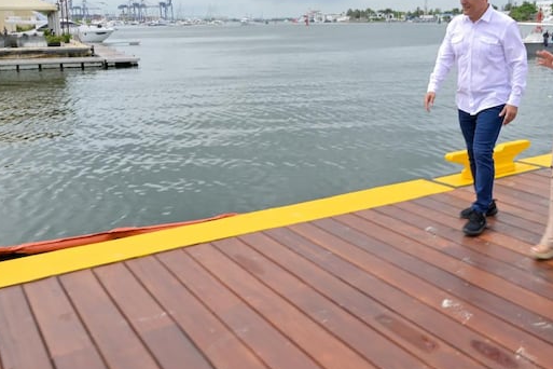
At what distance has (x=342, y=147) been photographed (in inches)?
559

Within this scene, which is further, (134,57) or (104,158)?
(134,57)

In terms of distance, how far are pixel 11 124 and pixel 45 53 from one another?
19.4 m

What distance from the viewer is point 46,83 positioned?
93.8ft

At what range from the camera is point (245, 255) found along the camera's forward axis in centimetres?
372

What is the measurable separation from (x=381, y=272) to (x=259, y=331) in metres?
0.94

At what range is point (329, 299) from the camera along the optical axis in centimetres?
312

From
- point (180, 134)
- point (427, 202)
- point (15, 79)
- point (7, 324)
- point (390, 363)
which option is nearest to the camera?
point (390, 363)

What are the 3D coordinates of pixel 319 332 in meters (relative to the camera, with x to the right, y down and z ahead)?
(0.21, 0.71, 2.79)

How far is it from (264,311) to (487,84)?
7.40ft

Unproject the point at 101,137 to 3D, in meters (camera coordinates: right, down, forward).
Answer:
(-4.74, -1.29, 15.96)

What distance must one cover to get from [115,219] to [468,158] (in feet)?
21.4

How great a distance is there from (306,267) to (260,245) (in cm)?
47

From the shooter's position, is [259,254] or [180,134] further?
[180,134]

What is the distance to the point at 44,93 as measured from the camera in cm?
2525

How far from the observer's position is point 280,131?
16.2m

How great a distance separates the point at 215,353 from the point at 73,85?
27094 millimetres

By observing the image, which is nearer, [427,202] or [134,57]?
[427,202]

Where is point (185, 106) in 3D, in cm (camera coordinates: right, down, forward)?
(-330, -288, 2124)

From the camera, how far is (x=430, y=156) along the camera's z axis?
13.2 metres

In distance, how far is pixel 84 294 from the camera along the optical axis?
129 inches

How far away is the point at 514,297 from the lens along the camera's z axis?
3.06 meters

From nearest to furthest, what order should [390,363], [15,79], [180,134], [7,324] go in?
[390,363] → [7,324] → [180,134] → [15,79]
